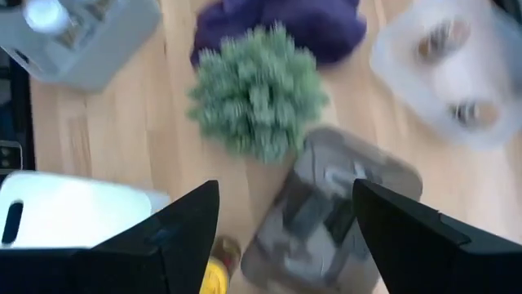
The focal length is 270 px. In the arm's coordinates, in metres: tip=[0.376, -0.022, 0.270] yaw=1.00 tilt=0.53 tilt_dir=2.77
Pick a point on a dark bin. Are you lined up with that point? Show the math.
Dark bin: pixel (326, 204)
Spot straight below the gripper: (289, 190)
Error right in the image ≈ 0.041 m
Error up in the image ≈ -0.015 m
Image right, in the arm's axes = (cos(yaw), sin(yaw)) = (cos(1.00), sin(1.00)) = (0.540, 0.841)
Image up, in the arm's axes = (-sin(yaw), cos(yaw)) = (-0.841, 0.540)
Move = error right × image right + error up × image up = 0.041 × (0.540, 0.841) + (-0.015) × (-0.841, 0.540) = (0.035, 0.026) m
New position = tip + move = (0.376, -0.022) + (0.035, 0.026) = (0.411, 0.004) m
Length of the move = √(0.035² + 0.026²) = 0.044 m
Lined up (within 0.02 m)? 0.044 ≥ 0.02, so no
